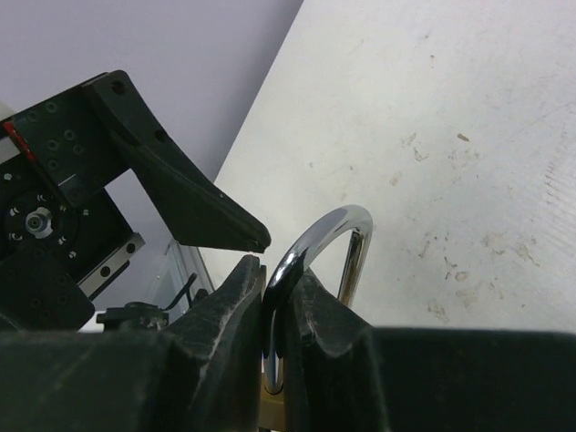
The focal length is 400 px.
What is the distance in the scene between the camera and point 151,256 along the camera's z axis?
782mm

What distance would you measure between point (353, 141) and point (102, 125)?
0.282m

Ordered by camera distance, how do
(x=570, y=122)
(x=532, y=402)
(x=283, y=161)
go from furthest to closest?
1. (x=283, y=161)
2. (x=570, y=122)
3. (x=532, y=402)

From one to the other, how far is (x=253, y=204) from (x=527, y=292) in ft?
1.239

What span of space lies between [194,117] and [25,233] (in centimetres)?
51.3

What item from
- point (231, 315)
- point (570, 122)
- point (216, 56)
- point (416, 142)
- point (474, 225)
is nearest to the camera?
point (231, 315)

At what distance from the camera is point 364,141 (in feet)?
1.366

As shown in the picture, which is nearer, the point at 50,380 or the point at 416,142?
the point at 50,380

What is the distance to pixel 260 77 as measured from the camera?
67.8 centimetres

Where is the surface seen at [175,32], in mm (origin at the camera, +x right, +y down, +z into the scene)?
(-170, -277, 590)

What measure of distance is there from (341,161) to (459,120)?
5.43 inches

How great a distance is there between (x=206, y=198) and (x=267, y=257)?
0.316 m

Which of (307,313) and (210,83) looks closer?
(307,313)

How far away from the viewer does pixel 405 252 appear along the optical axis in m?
0.341

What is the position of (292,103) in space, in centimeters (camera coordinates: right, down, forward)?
(0.6, -15.7, 55.3)

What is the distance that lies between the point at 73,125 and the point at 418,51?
32.4cm

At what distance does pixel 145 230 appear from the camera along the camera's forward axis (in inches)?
29.36

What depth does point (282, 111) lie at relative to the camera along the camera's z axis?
22.41 inches

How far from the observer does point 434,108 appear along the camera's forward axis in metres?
0.355

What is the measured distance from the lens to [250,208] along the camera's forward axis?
0.574 metres

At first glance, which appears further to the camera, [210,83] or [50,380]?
[210,83]

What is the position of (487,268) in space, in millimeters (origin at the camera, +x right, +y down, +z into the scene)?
(141, 37, 282)

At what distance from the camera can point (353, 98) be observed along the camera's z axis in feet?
1.474
